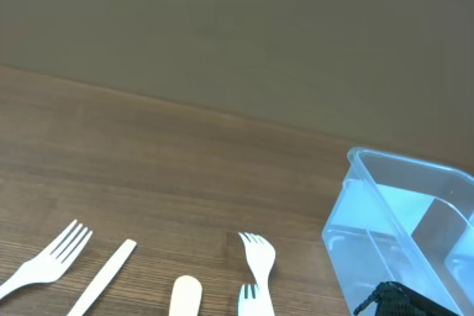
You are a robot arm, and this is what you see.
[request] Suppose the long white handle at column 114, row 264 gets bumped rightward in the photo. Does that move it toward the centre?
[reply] Yes.
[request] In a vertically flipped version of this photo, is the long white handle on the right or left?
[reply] Left.
